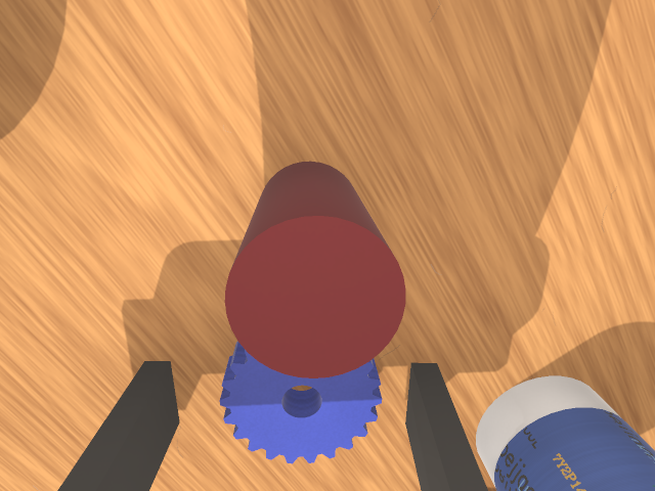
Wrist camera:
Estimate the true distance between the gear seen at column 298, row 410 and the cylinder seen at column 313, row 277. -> About 7.8 cm.
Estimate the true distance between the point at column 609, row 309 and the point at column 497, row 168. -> About 6.2 cm.
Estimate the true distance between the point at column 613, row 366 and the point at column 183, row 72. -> About 15.9 cm.
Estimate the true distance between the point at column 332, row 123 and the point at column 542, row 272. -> About 7.7 cm.
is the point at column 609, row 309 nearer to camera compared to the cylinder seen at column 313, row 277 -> No.
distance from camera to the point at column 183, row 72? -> About 10.0 cm.
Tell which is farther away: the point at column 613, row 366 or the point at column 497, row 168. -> The point at column 613, row 366.
